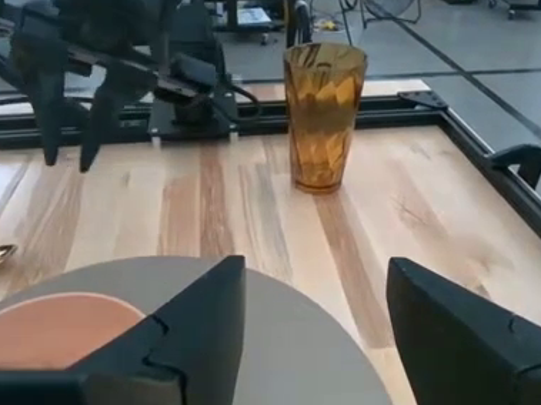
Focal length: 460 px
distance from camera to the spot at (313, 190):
55 cm
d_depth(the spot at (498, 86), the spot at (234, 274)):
287 cm
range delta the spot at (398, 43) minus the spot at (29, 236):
316 cm
